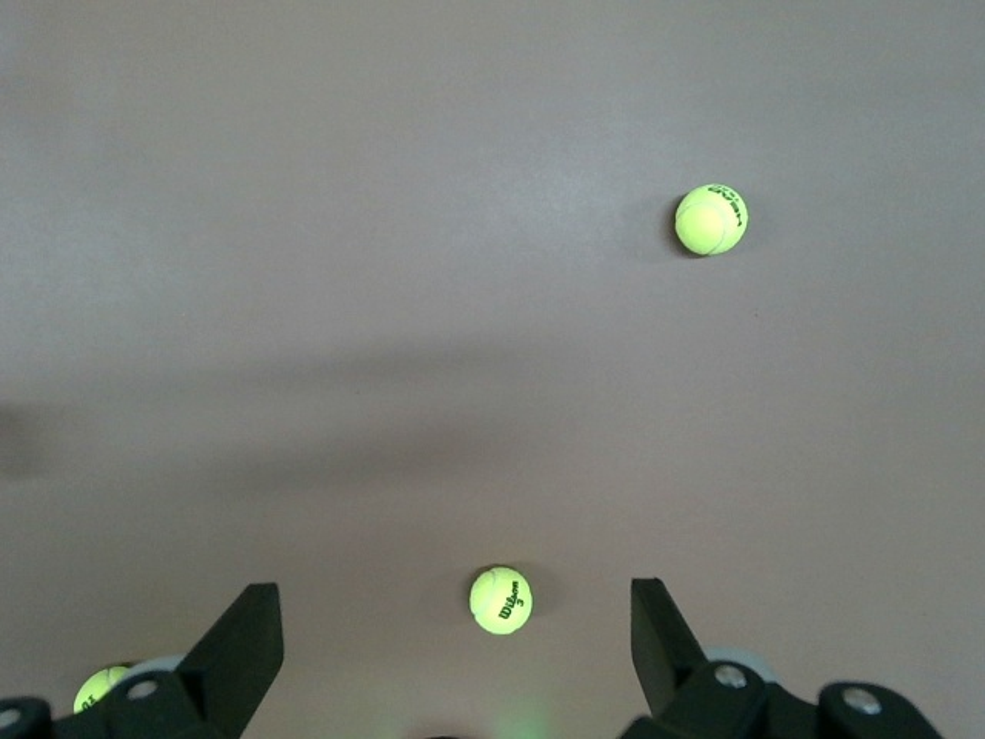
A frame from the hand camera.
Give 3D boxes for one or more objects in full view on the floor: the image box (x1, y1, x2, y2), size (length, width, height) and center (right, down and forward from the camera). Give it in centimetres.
1. yellow tennis ball: [676, 183, 748, 256], [6.2, 5.8, 6.0], [21.0, -14.6, 58.3] cm
2. yellow tennis ball: [469, 567, 533, 636], [6.3, 6.0, 6.1], [0.9, 24.9, 65.9] cm

